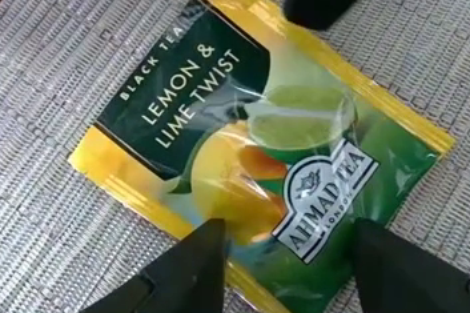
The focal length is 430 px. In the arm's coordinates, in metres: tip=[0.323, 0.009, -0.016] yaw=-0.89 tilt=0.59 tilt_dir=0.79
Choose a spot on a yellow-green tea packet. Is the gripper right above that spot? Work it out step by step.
Yellow-green tea packet: at (262, 152)
Spot straight below the gripper: (298, 244)
Offset right in the picture ≈ -0.008 m
Offset up in the picture ≈ 0.022 m
Picture right, in the arm's axes = (cos(yaw), sin(yaw)) = (cos(-0.89), sin(-0.89)) = (0.629, -0.777)
Picture up, in the arm's axes = (-sin(yaw), cos(yaw)) = (0.777, 0.629)
Move = offset right × picture right + offset up × picture up = -0.008 × (0.629, -0.777) + 0.022 × (0.777, 0.629) = (0.012, 0.020) m
Target = tip + move = (0.323, 0.009) + (0.012, 0.020) = (0.335, 0.029) m
Distance to move = √(0.012² + 0.020²) = 0.023 m
Lined up (within 0.02 m)? 0.023 ≥ 0.02, so no
